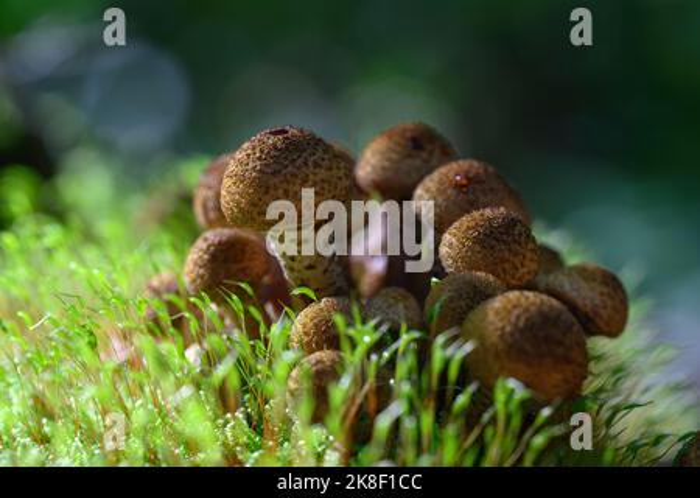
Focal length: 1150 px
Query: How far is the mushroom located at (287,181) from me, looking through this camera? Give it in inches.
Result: Roughly 8.9 in from the viewpoint.
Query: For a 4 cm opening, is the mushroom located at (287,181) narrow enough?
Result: Yes
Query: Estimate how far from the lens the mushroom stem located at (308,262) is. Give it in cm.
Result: 24.8 cm.
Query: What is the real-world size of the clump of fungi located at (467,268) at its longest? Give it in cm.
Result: It's 9.0 cm long.
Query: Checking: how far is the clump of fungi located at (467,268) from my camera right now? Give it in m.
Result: 0.235 m from the camera.
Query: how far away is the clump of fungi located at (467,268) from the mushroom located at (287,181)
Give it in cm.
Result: It's about 4.1 cm.
